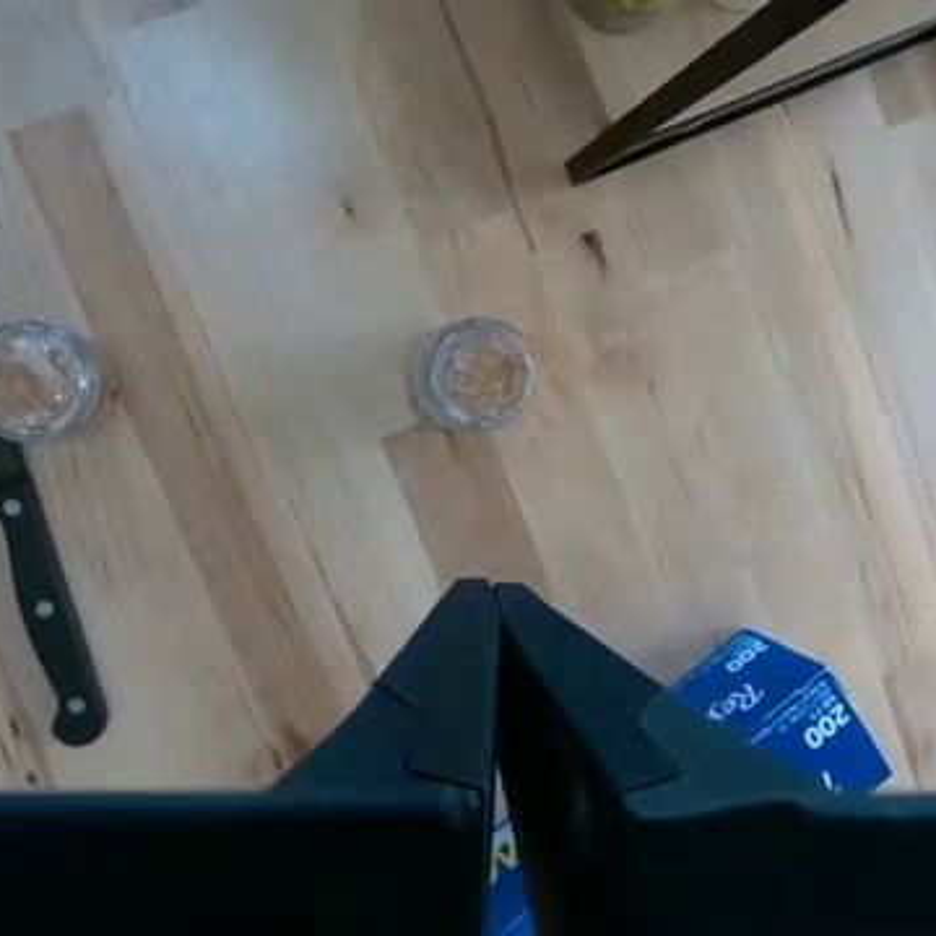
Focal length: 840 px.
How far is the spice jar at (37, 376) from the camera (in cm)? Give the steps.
Actual size ≈ 3.8 cm
Endpoints: (37, 323), (37, 443)
Apparent size = 443 − 323 = 120 px
Depth = focal length × actual size ÷ apparent size = 840 × 3.8 ÷ 120 = 26.6 cm
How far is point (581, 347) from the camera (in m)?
0.354
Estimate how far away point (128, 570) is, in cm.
32.9
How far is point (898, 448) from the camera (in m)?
0.383
